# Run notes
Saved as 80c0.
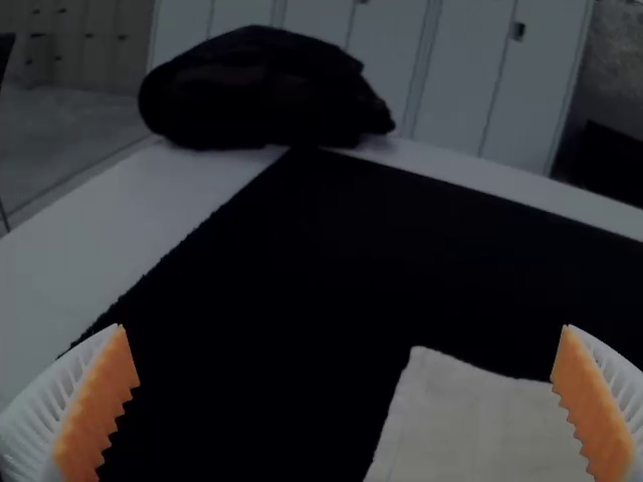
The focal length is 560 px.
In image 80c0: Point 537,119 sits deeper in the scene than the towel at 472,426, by 288 cm.
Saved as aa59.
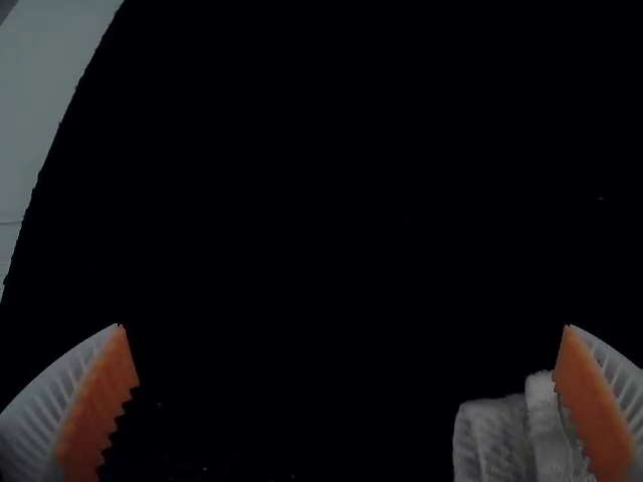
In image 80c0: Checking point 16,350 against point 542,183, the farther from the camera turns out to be point 542,183.
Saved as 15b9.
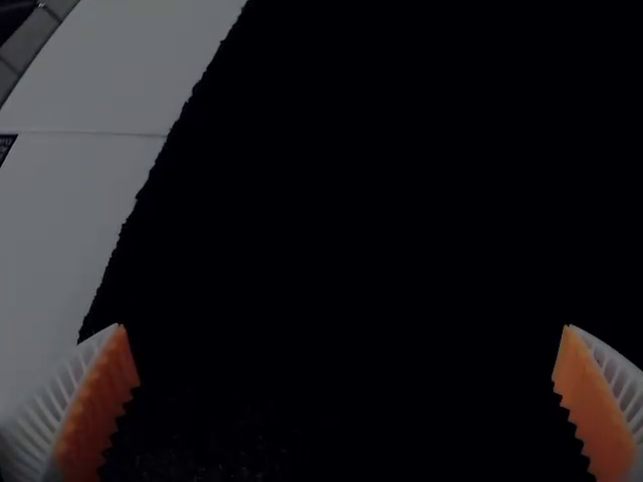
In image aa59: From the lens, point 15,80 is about 37 cm away.
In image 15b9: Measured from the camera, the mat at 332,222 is 25 cm away.
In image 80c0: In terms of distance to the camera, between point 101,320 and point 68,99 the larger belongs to point 68,99.
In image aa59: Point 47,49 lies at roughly 39 cm from the camera.
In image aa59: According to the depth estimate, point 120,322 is 24 cm from the camera.
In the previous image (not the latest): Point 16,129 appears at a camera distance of 34 cm.
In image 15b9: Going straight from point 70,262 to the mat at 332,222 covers 15 cm.
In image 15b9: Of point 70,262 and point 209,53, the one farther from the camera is point 209,53.
